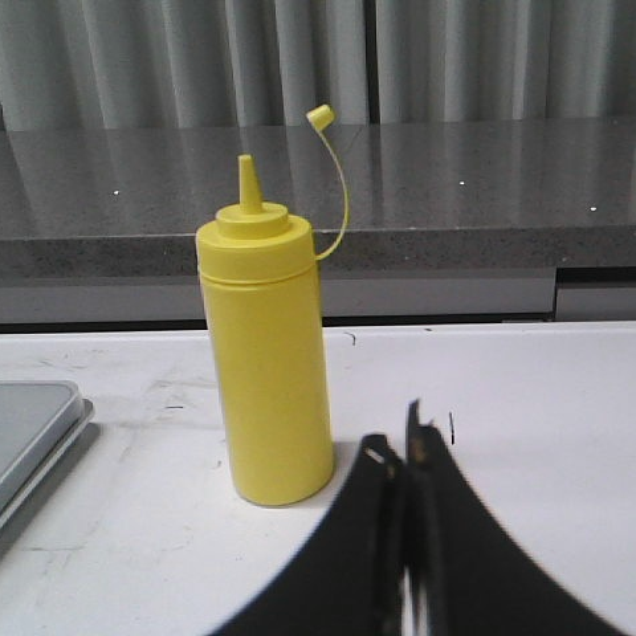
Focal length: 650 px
1. If the hand keeps moving straight where it points, how far until the fingertips are level with the bottle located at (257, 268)? Report lengths in cm.
Approx. 21.3 cm.
2. How far do the fingertips need to slide left or right to match up with the bottle? Report lengths in cm.
7.1 cm to the left.
